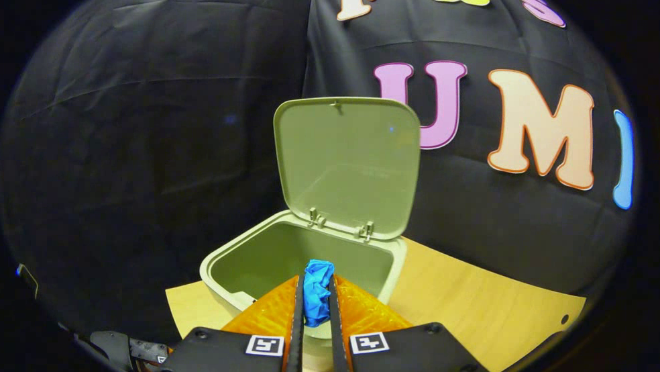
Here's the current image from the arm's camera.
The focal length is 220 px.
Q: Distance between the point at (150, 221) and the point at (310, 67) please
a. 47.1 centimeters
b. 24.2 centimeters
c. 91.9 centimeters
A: c
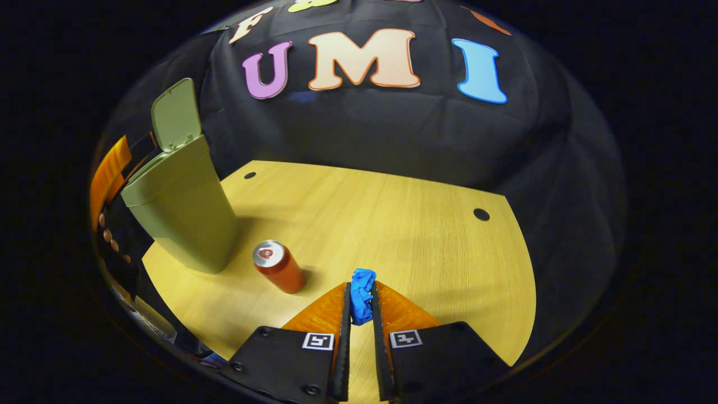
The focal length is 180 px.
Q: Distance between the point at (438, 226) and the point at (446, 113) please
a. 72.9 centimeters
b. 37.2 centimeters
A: b
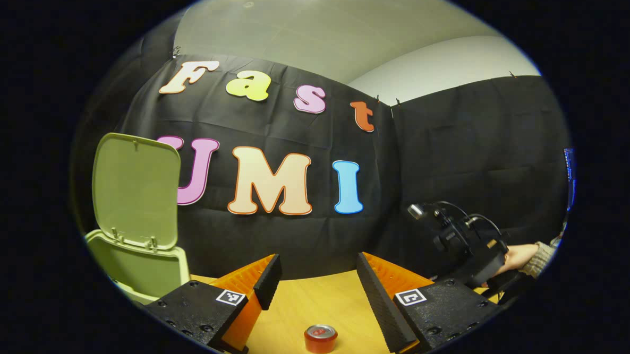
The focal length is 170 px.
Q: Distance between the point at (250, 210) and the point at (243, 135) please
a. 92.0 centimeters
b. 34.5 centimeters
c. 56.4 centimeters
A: b
